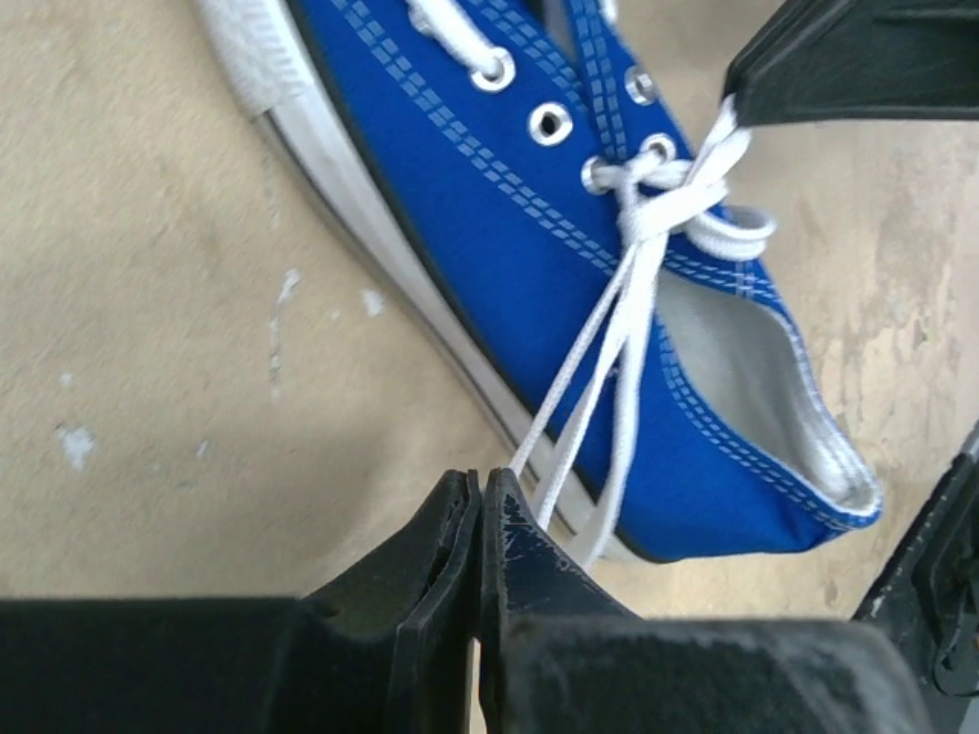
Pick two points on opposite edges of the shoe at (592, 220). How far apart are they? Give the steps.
Real size ≈ 8.9 cm
Edges: (435, 332), (733, 121)
Size in pixels = sqrt((733 - 435)^2 + (332 - 121)^2) = 365 px
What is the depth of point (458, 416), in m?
0.182
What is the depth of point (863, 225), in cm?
36.1
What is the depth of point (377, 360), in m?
0.167
